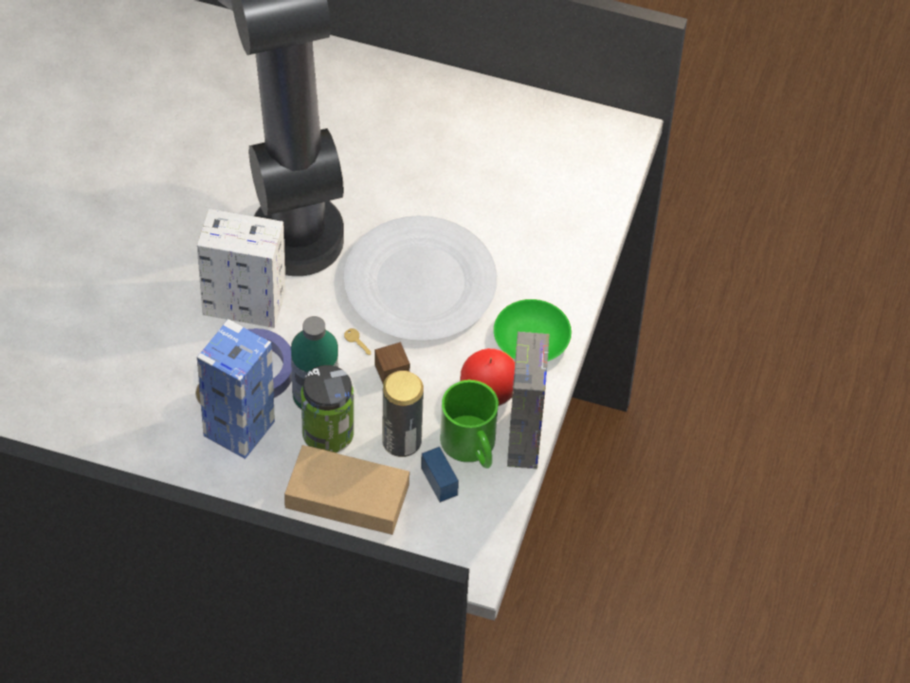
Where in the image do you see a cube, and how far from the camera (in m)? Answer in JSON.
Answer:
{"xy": [391, 360], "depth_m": 3.692}

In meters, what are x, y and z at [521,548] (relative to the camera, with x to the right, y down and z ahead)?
(0.108, 0.335, 4.465)

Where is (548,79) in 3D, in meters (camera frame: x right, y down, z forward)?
(0.135, -0.380, 3.993)

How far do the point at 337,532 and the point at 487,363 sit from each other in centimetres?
63.3

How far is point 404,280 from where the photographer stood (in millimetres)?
3809

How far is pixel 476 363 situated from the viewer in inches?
143.87

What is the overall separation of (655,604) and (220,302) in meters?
1.05

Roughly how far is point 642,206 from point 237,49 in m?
0.65

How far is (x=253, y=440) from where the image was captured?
3.63 m

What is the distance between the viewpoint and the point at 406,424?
3.58 metres

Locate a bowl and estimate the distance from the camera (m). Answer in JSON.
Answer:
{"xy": [532, 322], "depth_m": 3.776}

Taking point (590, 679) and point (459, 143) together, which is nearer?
point (459, 143)

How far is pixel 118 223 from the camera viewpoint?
3855 millimetres

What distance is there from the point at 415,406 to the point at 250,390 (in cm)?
21.3

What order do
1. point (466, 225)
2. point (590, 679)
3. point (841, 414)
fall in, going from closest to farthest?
point (466, 225)
point (590, 679)
point (841, 414)

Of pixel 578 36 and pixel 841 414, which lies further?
pixel 841 414

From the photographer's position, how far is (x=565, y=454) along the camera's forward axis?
4.57 m

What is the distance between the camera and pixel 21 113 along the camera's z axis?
155.97 inches

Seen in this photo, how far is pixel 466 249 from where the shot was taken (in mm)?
3834
